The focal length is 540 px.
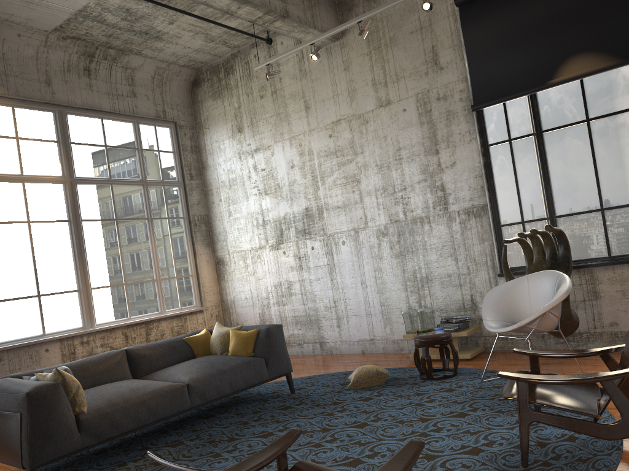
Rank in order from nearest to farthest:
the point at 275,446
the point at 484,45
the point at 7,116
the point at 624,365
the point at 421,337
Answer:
the point at 275,446
the point at 624,365
the point at 421,337
the point at 484,45
the point at 7,116

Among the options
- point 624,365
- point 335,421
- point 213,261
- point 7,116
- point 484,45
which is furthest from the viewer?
point 213,261

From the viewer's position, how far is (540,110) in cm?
653

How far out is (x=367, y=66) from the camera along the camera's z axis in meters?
7.81

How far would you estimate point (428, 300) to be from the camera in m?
7.49

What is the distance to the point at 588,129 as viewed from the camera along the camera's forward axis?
245 inches

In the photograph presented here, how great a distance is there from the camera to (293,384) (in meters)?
6.71

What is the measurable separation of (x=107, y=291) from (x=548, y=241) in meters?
6.27

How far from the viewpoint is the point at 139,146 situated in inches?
360

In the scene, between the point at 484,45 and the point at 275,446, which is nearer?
the point at 275,446

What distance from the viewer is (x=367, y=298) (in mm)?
8091

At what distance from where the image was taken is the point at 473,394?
513cm

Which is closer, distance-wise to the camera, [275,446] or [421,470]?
[275,446]

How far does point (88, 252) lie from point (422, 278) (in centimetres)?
496

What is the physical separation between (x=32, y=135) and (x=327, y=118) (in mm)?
4274

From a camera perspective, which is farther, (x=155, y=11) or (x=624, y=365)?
(x=155, y=11)

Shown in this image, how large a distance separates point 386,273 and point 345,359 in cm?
138

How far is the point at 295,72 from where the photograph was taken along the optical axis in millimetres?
8601

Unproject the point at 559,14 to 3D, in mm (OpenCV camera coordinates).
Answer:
(2796, -2730, 6218)

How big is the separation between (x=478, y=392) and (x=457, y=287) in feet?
7.40

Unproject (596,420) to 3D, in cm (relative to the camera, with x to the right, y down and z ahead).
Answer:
(168, 100, 325)

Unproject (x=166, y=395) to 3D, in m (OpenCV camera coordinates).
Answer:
(-1.34, 1.30, 4.95)

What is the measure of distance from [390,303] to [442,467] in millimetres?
4385
